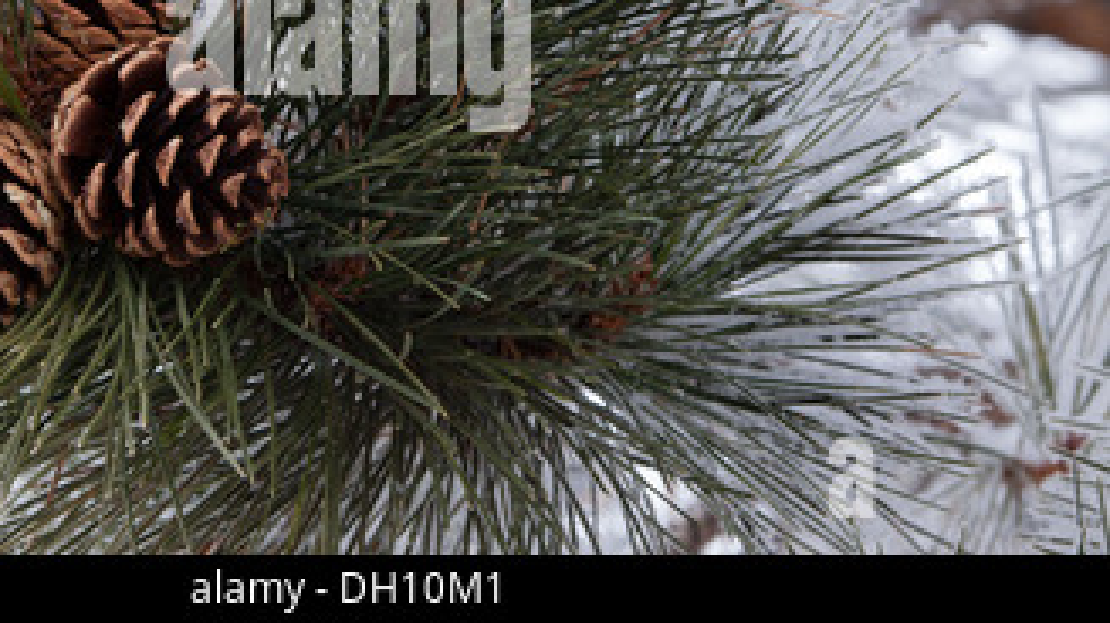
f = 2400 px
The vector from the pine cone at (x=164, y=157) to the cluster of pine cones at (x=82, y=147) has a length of 3.2 cm.
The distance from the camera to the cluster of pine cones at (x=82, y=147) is 74.4 cm.
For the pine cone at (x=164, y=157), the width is 7.4 cm.
